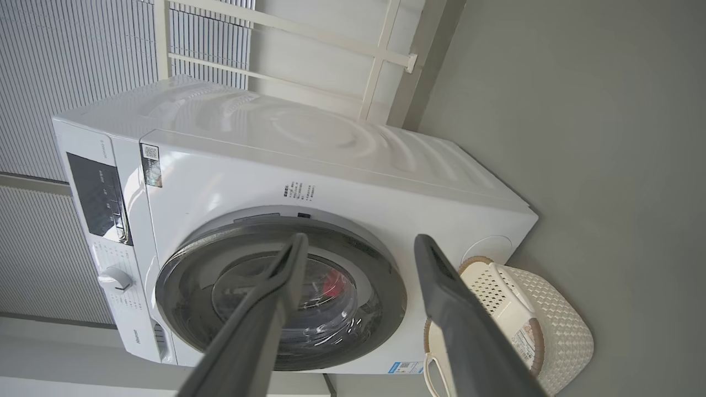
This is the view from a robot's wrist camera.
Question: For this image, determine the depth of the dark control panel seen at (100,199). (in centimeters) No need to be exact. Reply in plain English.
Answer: Depth: 42 centimetres.

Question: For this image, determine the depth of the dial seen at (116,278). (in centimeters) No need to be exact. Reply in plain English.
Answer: Depth: 48 centimetres.

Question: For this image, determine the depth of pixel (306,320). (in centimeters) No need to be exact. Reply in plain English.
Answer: Depth: 70 centimetres.

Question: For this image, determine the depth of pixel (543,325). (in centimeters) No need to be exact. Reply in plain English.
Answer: Depth: 38 centimetres.

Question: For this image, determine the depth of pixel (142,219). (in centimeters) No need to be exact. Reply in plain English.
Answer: Depth: 44 centimetres.

